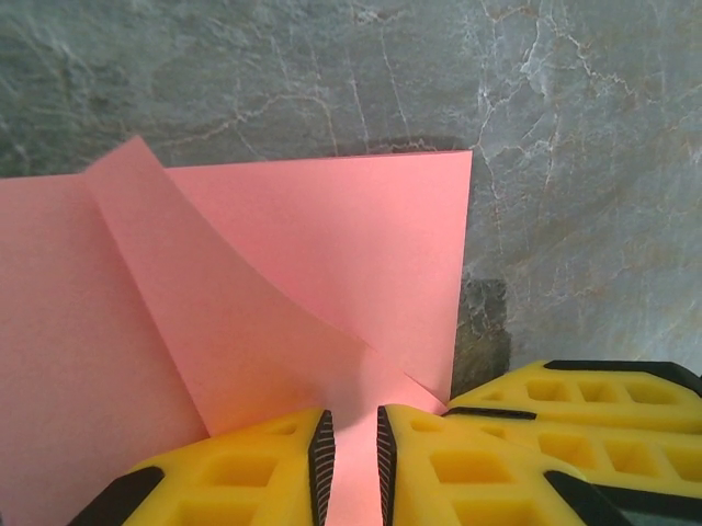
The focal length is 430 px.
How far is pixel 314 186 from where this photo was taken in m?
0.08

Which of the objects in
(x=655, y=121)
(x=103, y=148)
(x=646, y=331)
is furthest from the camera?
(x=646, y=331)

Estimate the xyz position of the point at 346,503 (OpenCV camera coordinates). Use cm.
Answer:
(0.0, 5.7, 10.2)

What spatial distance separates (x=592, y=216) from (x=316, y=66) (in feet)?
0.38

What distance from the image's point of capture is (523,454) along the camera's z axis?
6.8 cm

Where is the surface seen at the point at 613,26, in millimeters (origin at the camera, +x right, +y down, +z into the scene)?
(79, -70, 125)

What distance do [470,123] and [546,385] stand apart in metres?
0.07

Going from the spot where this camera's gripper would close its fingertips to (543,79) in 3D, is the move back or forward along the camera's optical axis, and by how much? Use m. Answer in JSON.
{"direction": "forward", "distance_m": 0.018}

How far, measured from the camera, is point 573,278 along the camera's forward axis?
147mm

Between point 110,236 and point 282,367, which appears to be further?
point 282,367

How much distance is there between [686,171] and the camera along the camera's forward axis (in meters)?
0.19

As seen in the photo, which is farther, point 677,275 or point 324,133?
point 677,275

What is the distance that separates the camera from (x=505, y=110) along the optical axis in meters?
0.10

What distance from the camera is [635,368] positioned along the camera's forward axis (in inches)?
4.68

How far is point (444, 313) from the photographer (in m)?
0.11

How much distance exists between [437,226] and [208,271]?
0.05m

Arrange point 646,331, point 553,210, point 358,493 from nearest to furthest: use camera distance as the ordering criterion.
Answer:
1. point 358,493
2. point 553,210
3. point 646,331

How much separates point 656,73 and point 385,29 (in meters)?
0.12

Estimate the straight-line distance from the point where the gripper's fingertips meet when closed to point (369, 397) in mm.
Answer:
7

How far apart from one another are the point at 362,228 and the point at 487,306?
0.173 ft

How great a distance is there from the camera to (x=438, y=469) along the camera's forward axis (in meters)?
0.07

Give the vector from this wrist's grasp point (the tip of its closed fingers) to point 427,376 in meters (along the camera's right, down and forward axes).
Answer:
(0.020, -0.006, 0.016)

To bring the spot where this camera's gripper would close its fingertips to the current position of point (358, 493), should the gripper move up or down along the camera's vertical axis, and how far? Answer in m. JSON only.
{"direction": "down", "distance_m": 0.021}

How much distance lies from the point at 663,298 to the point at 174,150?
233mm

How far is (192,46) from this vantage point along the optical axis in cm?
6.1

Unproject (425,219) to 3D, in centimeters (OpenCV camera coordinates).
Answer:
(1.8, -1.0, 9.6)

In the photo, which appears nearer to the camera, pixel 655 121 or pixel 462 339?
pixel 462 339
